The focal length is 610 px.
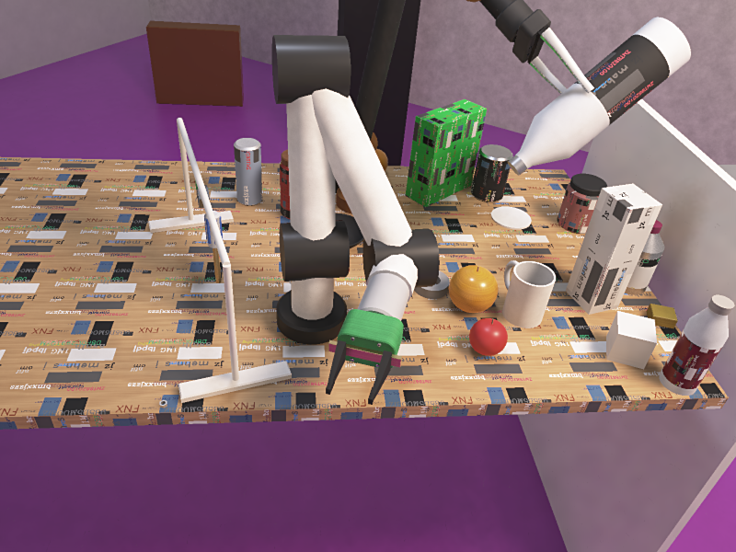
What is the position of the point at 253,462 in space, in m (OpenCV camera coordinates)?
(-0.334, 0.543, 1.782)

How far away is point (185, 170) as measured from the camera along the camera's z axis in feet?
3.736

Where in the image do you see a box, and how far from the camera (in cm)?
[444, 151], 128.1 cm

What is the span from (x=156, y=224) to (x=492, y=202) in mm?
719

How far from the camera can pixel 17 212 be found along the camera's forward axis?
3.943 feet

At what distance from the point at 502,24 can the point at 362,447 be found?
128.9 cm

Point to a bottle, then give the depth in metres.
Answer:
(606, 96), 0.938 metres

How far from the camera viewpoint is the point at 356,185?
0.848m

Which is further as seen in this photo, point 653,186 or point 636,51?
point 653,186

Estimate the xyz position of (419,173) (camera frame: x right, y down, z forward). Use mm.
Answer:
(110, -220, 1311)

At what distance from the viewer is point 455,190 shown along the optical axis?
1.392 m

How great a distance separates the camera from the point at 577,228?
4.221 ft

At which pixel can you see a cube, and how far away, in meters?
[631,339], 0.964 meters

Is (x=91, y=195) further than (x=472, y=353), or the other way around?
(x=91, y=195)

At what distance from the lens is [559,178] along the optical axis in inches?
58.91

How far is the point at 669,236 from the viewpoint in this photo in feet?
3.928

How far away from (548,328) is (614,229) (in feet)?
0.648

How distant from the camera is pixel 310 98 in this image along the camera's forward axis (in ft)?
2.658

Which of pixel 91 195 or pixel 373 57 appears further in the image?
pixel 91 195

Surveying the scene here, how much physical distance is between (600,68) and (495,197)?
1.458 ft
